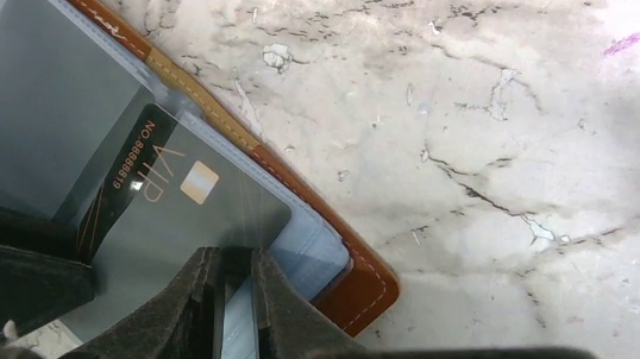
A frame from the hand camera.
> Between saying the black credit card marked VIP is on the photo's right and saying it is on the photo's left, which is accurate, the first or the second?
the second
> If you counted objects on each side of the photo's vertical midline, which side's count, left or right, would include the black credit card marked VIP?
left
